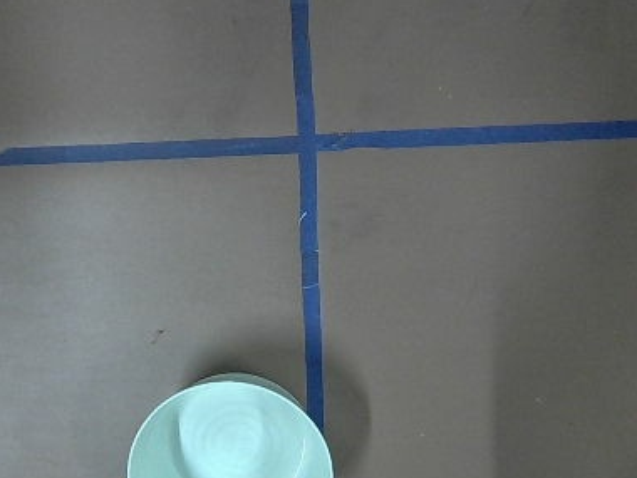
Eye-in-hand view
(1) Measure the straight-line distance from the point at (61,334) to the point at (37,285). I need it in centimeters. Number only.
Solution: 3.3
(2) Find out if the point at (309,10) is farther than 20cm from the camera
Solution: yes
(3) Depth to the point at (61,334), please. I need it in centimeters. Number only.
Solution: 47.3
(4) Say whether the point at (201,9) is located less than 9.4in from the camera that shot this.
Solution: no
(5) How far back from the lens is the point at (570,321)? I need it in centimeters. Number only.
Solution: 47.1
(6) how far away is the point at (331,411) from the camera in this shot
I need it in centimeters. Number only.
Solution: 48.2
